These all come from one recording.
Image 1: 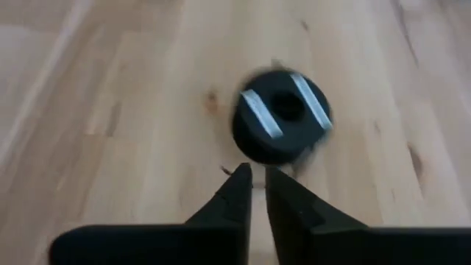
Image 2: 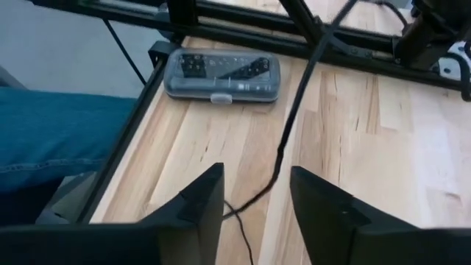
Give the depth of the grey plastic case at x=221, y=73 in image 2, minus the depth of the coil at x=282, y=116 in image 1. 159 millimeters.
